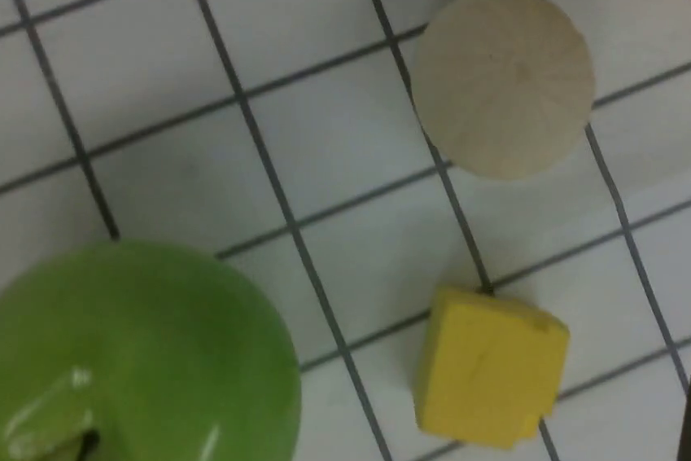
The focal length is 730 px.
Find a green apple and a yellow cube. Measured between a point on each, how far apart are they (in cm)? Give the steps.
Green apple: pixel (116, 402), depth ≈ 15.4 cm
Yellow cube: pixel (496, 341), depth ≈ 19.8 cm
Gap across the image ≈ 8.2 cm
Depth gap = 19.8 - 15.4 = 4.4 cm
Straight-line distance = sqrt(gap across the image^2 + depth gap^2) = sqrt(8.2^2 + 4.4^2) = 9.3 cm
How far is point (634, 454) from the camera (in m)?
0.23
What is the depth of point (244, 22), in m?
0.22
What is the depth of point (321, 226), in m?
0.22
